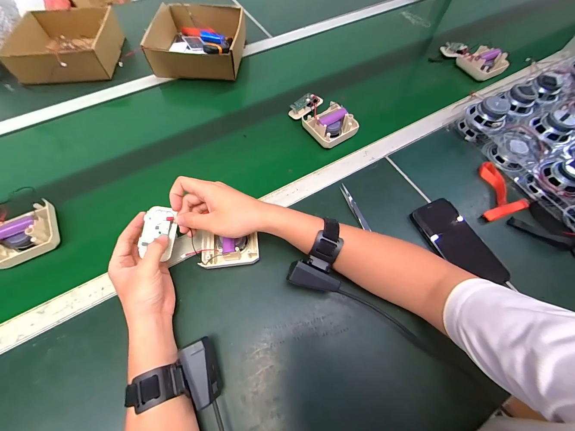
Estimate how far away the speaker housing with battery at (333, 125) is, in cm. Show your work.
Edges: (313, 138), (351, 113)
Actual span: about 9.5 cm
Apparent span = sqrt((351 - 313)^2 + (138 - 113)^2) = 45 px
Focal length: about 250 px
Distance = focal length * actual span / apparent span = 250 * 9.5 / 45 = 52.8 cm
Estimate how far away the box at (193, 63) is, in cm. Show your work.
Edges: (141, 41), (245, 41)
Actual span: about 26.1 cm
Apparent span = 245 - 141 = 104 px
Distance = focal length * actual span / apparent span = 250 * 26.1 / 104 = 62.7 cm
